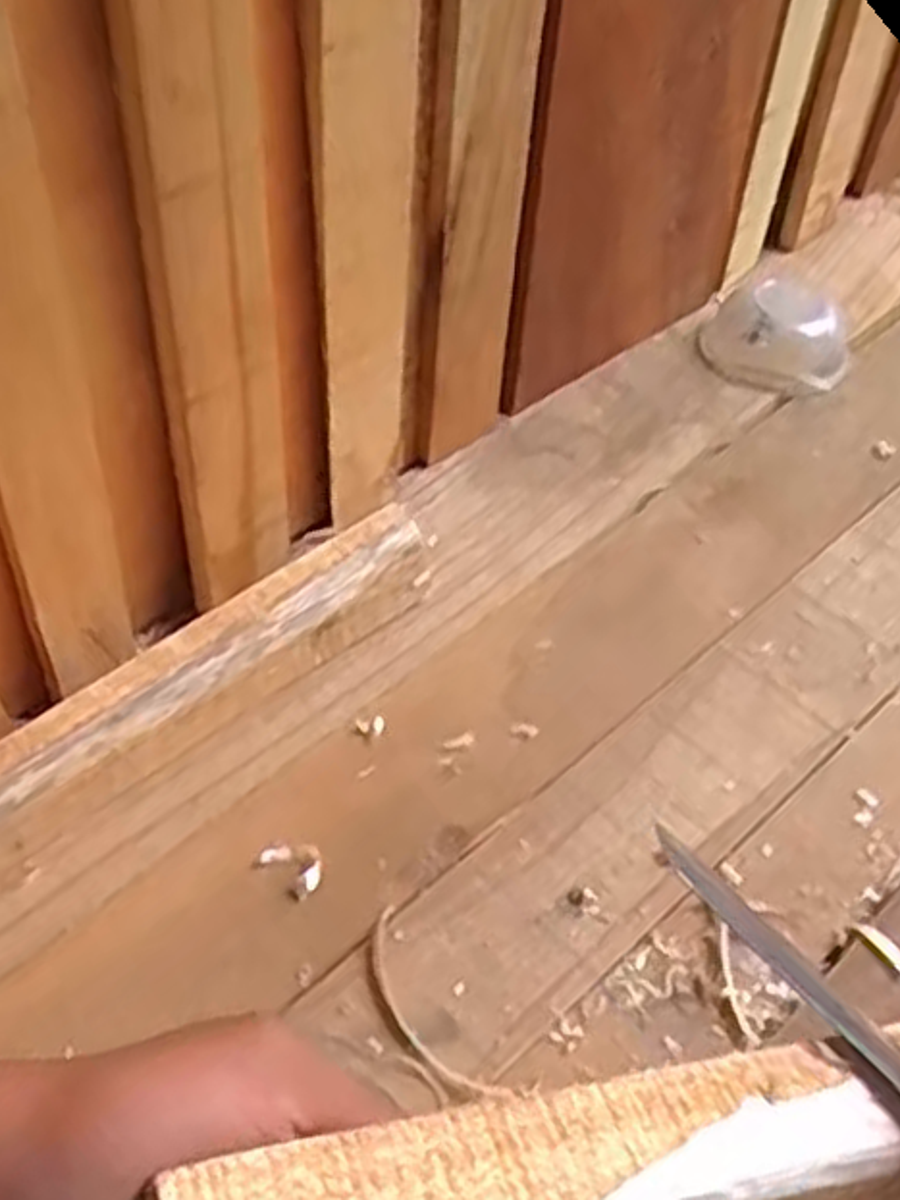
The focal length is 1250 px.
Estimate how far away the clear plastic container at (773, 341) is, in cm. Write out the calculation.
Edge pixels: (696, 338), (847, 338)
Actual size ≈ 10.4 cm
Size in the image = 847 − 696 = 151 px
Depth = focal length × actual size / size in the image = 1250 × 10.4 / 151 = 86.1 cm
